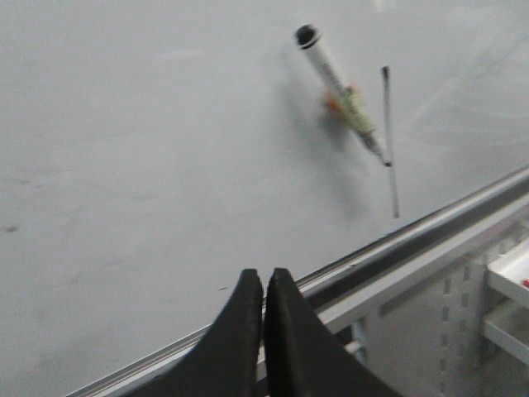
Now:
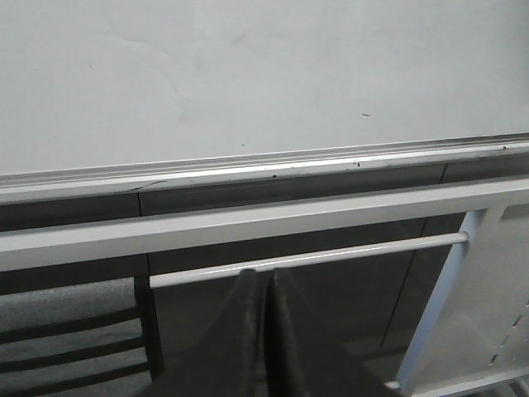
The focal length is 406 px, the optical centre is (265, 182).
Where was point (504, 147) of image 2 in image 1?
[351, 265]
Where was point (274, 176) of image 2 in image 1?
[156, 377]
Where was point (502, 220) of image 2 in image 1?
[381, 317]
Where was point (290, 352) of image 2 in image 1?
on the gripper
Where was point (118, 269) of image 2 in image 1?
out of view
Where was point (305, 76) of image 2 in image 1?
[155, 282]
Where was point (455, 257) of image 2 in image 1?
hidden
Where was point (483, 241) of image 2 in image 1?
[374, 340]
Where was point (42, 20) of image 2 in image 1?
out of view
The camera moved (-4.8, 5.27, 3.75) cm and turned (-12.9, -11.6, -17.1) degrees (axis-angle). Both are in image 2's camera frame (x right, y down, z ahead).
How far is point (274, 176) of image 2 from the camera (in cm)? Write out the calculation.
Same point in image 1: (156, 377)
Lens distortion: small
Corrected for the turn = (156, 377) rotated by (12.9, 11.6, 17.1) degrees = (211, 245)
Parallax in y = 245 - 176 = 69 px
Pixels from centre = 245 - 182 = 63 px
Depth = (focal length * move down - pixels from centre * move ahead) / parallax = (406 * 5.27 - 63 * 3.75) / 69 = (2139.62 - 236.25) / 69 = 1903.37 / 69 = 27.6 cm
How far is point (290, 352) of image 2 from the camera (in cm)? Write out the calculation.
Same point in image 1: it moves with the camera, so can't triangulate
Estimated depth: about 7.3 cm
